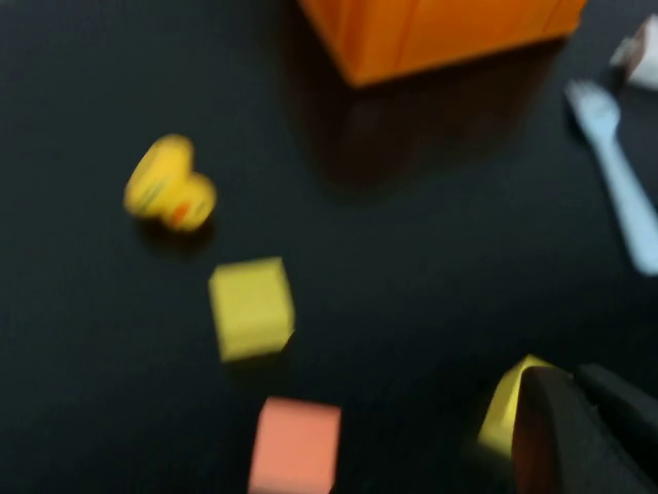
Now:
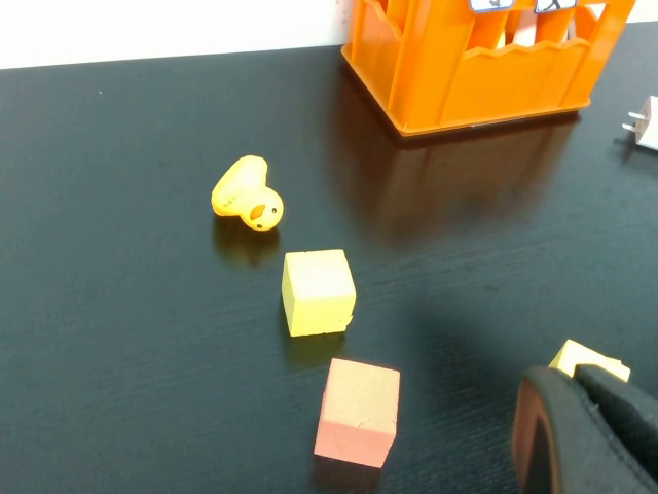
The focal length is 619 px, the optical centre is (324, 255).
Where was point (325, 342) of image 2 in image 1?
[262, 362]
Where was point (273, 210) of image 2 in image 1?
[201, 205]
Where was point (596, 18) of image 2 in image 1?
out of view
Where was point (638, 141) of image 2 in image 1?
[629, 77]
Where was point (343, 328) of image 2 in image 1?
[281, 348]
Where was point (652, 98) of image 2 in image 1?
[652, 18]
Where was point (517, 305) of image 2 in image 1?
[476, 299]
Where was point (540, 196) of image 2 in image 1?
[511, 154]
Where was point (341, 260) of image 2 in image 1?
[276, 276]
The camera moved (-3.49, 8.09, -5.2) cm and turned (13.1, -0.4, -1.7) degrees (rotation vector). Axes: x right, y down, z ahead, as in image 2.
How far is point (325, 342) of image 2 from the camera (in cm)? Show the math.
In image 1: (262, 362)
Lens distortion: small
Corrected for the turn = (262, 362) rotated by (-13.1, 0.4, 1.7) degrees = (257, 514)
Parallax in y = 514 - 342 = 172 px
Pixels from centre = 514 - 255 = 259 px
Depth = (focal length * move down - pixels from centre * move ahead) / parallax = (619 * 8.09 - 259 * (-5.2)) / 172 = (5007.71 - (-1346.8)) / 172 = 6354.51 / 172 = 36.9 cm
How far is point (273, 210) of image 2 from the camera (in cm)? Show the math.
In image 1: (201, 205)
Lens distortion: small
Corrected for the turn = (201, 205) rotated by (-13.1, 0.4, 1.7) degrees = (204, 344)
Parallax in y = 344 - 210 = 134 px
Pixels from centre = 344 - 255 = 89 px
Depth = (focal length * move down - pixels from centre * move ahead) / parallax = (619 * 8.09 - 89 * (-5.2)) / 134 = (5007.71 - (-462.8)) / 134 = 5470.51 / 134 = 40.8 cm
